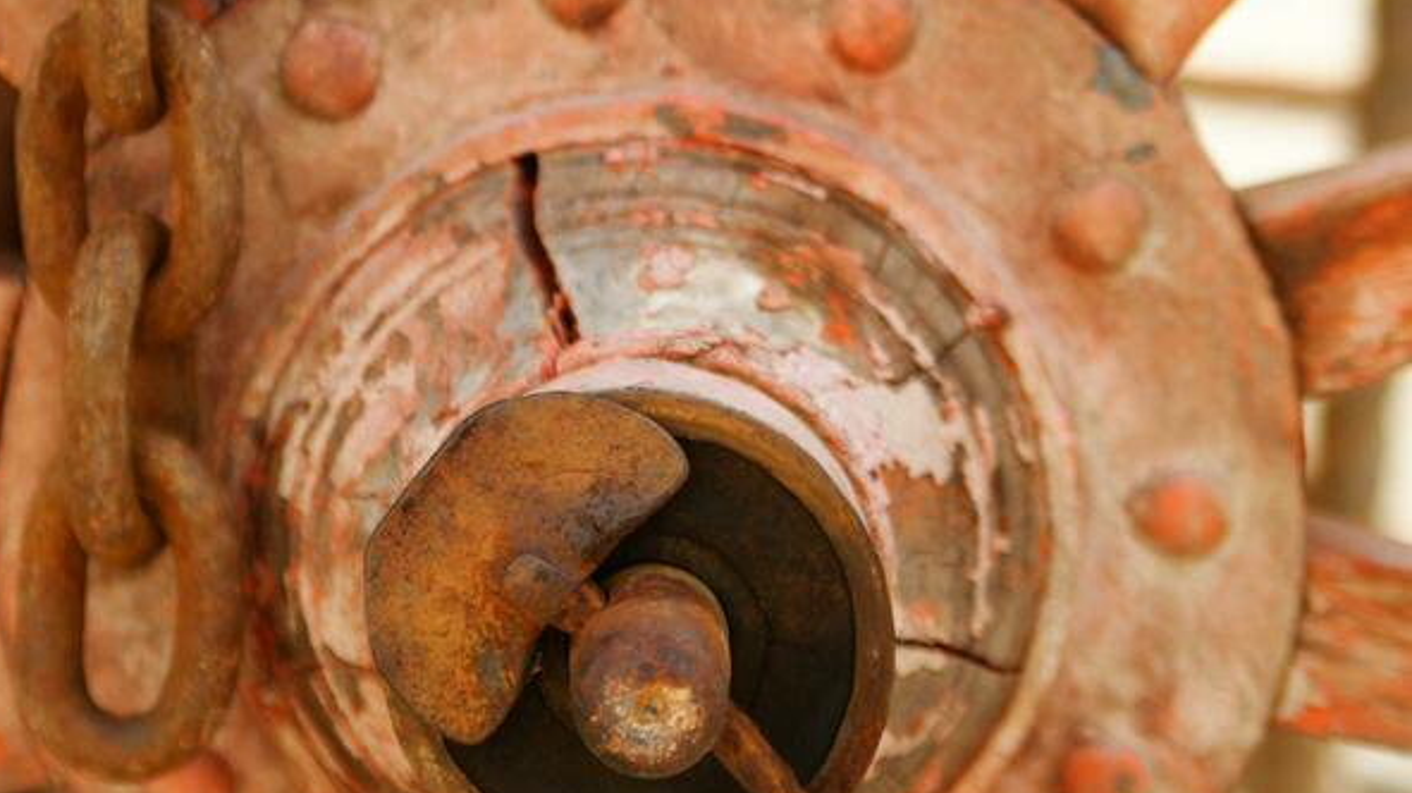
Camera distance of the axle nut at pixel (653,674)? 77.5 centimeters.
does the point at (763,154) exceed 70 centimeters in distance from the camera Yes.
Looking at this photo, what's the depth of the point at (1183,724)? 93.6 centimeters.
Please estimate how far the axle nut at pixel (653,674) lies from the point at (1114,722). 20.2 centimeters.
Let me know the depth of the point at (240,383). 93.0 centimeters.
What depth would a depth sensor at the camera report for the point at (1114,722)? 93.8 centimeters.
